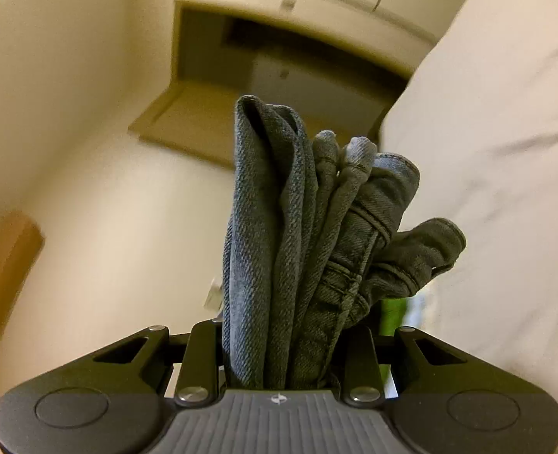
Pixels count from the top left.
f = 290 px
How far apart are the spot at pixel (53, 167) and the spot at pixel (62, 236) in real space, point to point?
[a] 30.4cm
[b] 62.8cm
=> [b]
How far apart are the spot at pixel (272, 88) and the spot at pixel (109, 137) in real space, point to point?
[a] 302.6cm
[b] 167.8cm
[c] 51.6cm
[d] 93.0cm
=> [b]
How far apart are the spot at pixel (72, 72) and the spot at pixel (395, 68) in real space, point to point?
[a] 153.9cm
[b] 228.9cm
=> [b]
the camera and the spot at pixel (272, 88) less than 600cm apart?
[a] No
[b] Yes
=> [b]
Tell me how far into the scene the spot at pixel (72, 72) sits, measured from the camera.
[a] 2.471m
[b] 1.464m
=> [b]
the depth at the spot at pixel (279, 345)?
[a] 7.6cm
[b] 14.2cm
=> [a]
